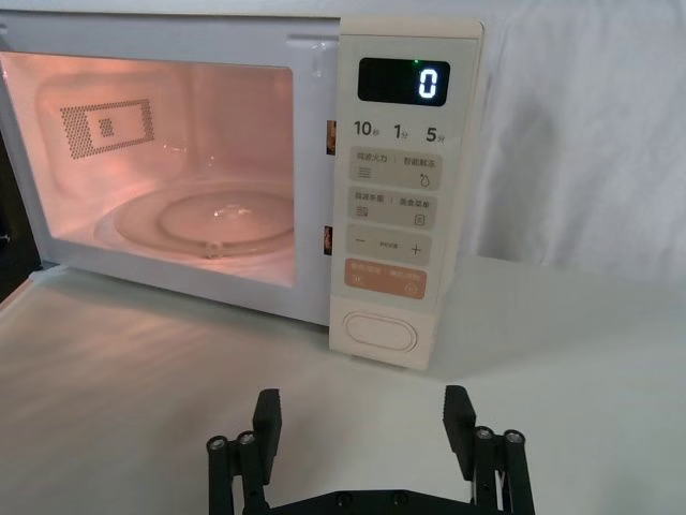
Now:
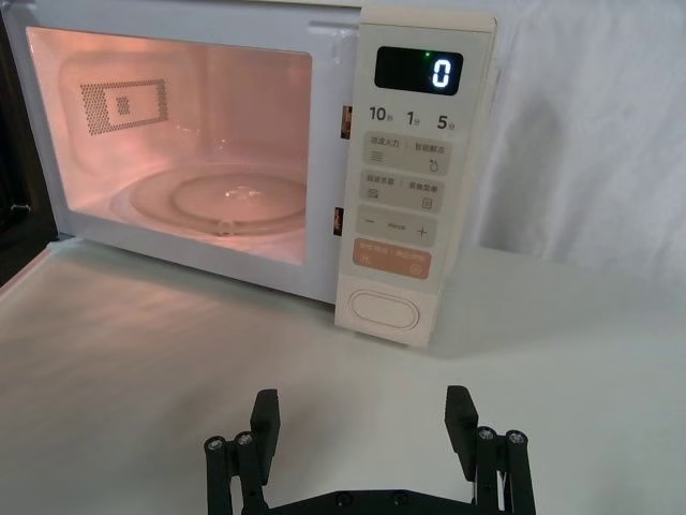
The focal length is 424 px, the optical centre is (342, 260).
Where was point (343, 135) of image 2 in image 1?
[329, 151]
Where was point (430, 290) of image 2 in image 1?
[427, 310]
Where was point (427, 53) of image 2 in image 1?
[412, 62]
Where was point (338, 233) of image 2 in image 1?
[328, 253]
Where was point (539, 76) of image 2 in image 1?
[531, 80]
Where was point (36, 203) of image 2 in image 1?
[16, 232]
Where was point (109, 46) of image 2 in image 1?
[89, 68]
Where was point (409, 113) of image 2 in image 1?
[396, 126]
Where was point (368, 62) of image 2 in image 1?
[350, 75]
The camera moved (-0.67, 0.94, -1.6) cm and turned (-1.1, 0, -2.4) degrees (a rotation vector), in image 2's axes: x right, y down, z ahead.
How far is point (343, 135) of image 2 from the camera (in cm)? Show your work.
In image 1: (329, 151)
Lens distortion: small
Corrected for the turn = (329, 151) rotated by (1.1, 0, 2.4) degrees = (334, 142)
Disparity in x = 334 - 343 = -9 px, too small to triangulate
Estimated depth ≈ 29.2 cm
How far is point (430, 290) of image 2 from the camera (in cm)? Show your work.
In image 1: (427, 310)
Lens distortion: small
Corrected for the turn = (427, 310) rotated by (1.1, 0, 2.4) degrees = (425, 305)
Disparity in y = 305 - 290 = 15 px
Pixels from centre = 305 - 260 = 45 px
Depth = (focal length * move down - pixels from centre * move ahead) / disparity = (424 * 0.94 - 45 * (-1.6)) / 15 = (398.56 - (-72)) / 15 = 470.56 / 15 = 31.4 cm
